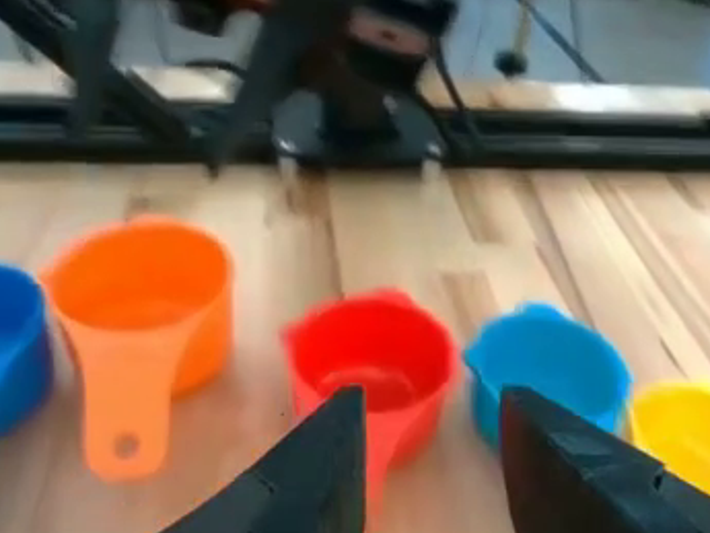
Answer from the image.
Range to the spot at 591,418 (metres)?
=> 0.282 metres
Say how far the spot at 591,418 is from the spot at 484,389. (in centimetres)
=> 4.7 centimetres
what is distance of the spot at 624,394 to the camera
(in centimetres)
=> 28.8 centimetres
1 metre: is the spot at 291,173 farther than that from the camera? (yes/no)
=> no
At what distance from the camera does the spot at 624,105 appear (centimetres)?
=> 62.2 centimetres
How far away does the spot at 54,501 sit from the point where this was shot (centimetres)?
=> 27.7 centimetres
